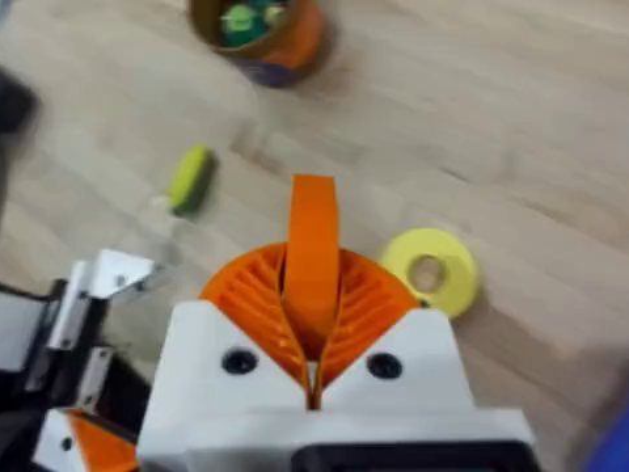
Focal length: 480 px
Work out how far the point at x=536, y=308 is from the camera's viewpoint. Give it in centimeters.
44
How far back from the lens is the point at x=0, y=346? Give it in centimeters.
36
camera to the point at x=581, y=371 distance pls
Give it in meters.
0.42
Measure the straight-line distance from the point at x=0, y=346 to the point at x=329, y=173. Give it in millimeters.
346
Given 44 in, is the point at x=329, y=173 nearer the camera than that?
yep
